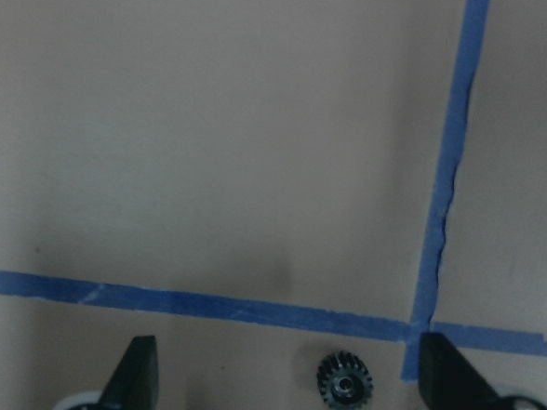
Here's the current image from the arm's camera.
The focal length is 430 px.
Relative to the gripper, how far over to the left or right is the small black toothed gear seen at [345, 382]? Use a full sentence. Lining my fingers up with the small black toothed gear seen at [345, 382] takes a sideways move of 2.6 cm right.
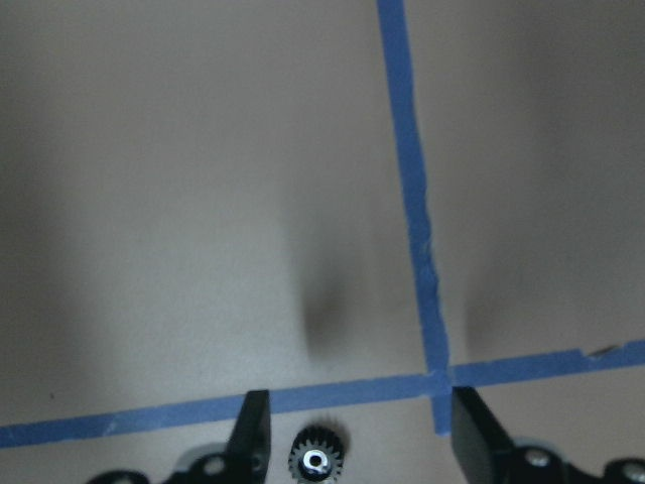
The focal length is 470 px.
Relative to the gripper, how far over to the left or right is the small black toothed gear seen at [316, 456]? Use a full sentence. Lining my fingers up with the small black toothed gear seen at [316, 456] takes a sideways move of 1.5 cm left.
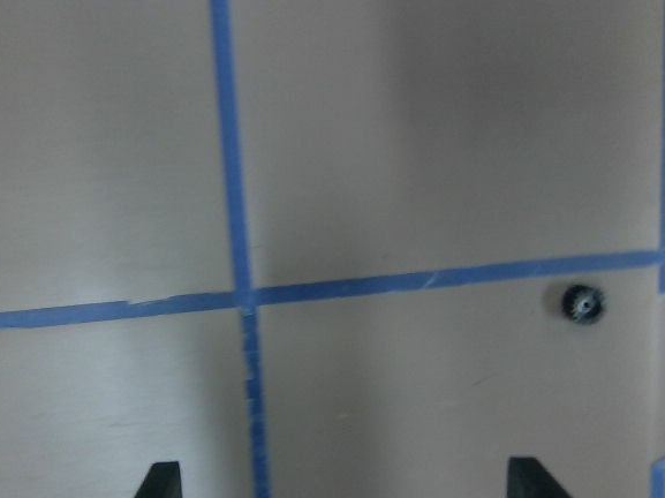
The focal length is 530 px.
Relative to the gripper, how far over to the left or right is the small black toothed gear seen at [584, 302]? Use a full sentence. Lining my fingers up with the small black toothed gear seen at [584, 302] takes a sideways move of 14.7 cm right.
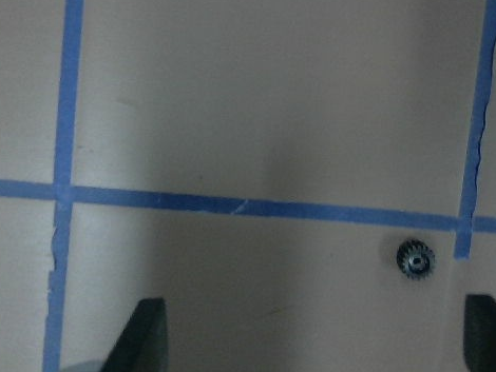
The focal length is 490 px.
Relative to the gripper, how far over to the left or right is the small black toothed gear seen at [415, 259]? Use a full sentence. Lining my fingers up with the small black toothed gear seen at [415, 259] takes a sideways move of 7.4 cm right.
